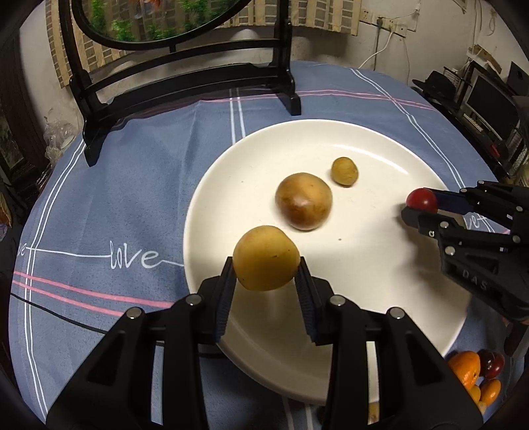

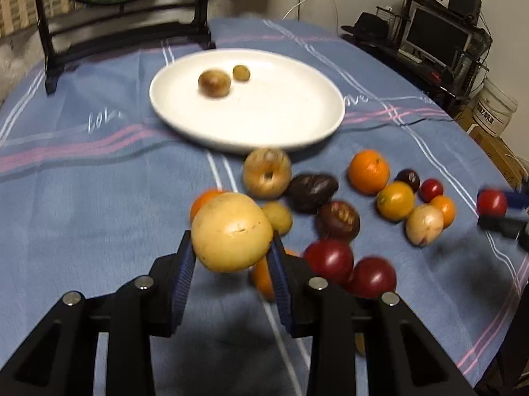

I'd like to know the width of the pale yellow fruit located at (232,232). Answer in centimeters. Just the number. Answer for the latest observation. 3.5
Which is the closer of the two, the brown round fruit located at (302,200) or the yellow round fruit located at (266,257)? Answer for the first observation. yellow round fruit
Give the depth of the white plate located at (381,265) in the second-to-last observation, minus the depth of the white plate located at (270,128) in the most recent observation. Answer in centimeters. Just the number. -14.4
